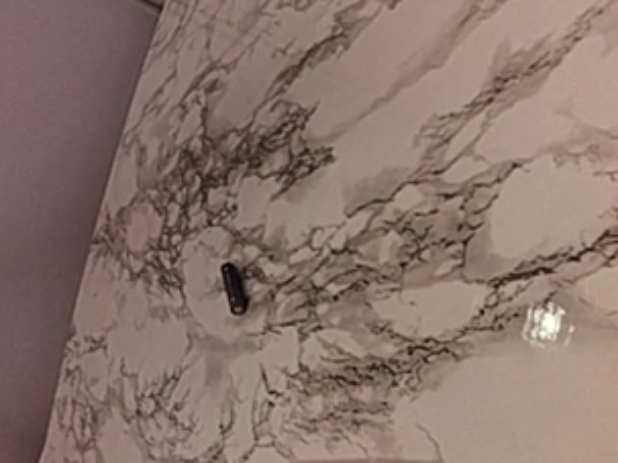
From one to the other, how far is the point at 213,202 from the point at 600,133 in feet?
1.19

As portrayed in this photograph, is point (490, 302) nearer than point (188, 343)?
Yes

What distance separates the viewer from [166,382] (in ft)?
1.78

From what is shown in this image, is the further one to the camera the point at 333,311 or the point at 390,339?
the point at 333,311

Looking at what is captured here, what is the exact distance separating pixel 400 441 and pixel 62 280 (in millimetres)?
710

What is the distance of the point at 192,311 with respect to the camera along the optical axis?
0.54 meters

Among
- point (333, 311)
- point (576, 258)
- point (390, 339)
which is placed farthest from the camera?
point (333, 311)

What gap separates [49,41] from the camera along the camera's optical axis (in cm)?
92.2

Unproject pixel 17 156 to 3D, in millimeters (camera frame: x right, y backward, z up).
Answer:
(-392, -888, 101)

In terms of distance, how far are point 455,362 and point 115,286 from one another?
52.3 centimetres

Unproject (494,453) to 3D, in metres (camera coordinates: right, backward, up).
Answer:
(0.071, -0.256, -0.086)

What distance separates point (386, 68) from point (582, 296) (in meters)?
0.21

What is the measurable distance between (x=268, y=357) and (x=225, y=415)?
0.06 metres

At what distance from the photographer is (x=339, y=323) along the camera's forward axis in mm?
367

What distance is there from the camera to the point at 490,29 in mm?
330

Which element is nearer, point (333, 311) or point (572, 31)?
point (572, 31)

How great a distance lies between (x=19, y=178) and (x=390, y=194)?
2.233ft

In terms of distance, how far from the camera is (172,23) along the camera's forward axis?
0.87 m

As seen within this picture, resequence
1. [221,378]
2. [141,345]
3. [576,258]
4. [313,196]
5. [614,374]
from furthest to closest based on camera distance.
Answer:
1. [141,345]
2. [221,378]
3. [313,196]
4. [576,258]
5. [614,374]

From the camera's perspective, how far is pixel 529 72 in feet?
0.98

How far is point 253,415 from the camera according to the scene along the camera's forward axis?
413mm

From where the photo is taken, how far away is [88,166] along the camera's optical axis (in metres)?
0.94

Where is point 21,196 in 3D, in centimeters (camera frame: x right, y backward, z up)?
(-38.4, -88.7, 4.6)
